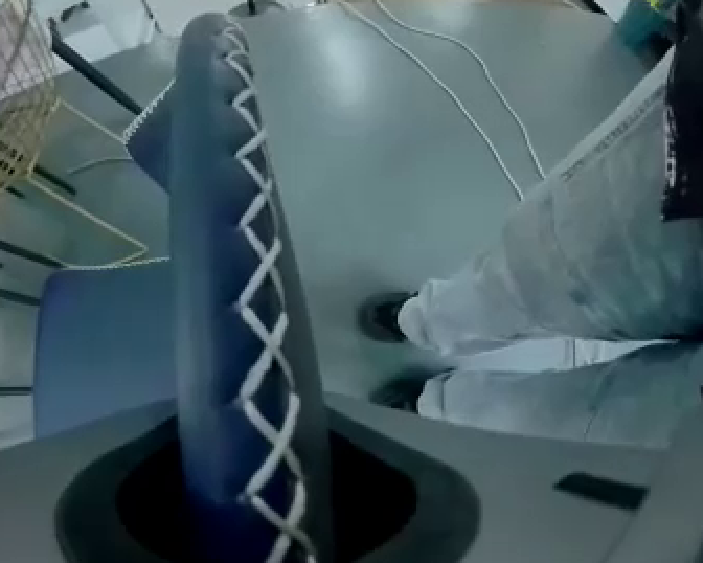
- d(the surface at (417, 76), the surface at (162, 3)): 84 inches
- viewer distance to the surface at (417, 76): 43 inches
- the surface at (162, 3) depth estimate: 61 inches
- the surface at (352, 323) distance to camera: 34 inches
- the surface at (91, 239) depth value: 33 inches
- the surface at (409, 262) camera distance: 36 inches
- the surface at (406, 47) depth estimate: 44 inches
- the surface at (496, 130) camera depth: 42 inches
